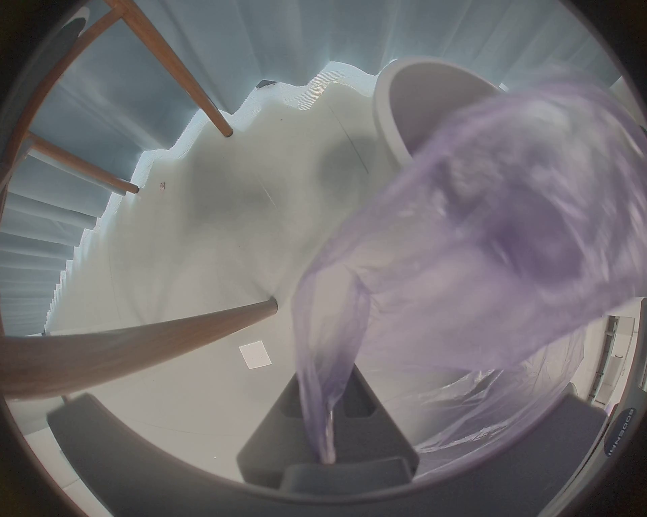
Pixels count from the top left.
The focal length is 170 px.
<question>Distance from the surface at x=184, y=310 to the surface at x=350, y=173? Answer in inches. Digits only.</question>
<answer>19.6</answer>
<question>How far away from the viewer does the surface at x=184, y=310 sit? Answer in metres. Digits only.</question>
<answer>0.339</answer>
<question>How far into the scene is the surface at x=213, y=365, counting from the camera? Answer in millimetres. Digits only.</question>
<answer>331</answer>
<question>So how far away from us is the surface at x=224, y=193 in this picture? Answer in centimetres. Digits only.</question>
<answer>36.3</answer>
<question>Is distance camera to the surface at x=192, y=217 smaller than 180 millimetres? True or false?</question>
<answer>False</answer>
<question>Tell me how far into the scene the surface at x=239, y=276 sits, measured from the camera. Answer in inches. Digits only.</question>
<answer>13.4</answer>
